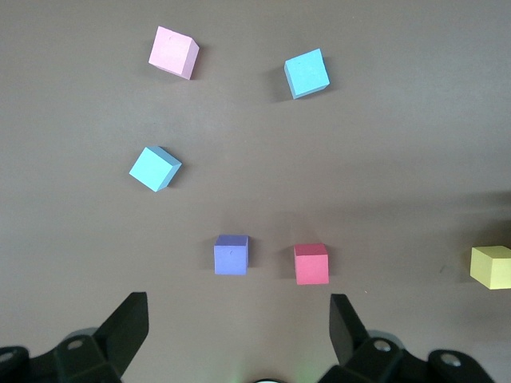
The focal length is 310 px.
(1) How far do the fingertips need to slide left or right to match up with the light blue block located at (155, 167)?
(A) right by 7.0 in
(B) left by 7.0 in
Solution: (B)
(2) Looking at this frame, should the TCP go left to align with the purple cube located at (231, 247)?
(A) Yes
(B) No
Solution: (A)
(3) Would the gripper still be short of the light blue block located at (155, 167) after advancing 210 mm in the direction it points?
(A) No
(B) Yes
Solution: (B)
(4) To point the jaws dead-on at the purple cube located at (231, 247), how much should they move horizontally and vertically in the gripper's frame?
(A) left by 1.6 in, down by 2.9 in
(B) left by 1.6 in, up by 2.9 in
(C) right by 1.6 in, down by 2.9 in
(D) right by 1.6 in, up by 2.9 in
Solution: (A)
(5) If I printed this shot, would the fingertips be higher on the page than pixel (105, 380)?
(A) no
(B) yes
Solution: (B)
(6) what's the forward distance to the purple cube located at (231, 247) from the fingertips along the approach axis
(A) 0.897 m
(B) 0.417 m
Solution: (B)
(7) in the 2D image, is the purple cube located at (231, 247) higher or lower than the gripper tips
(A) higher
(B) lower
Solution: (A)
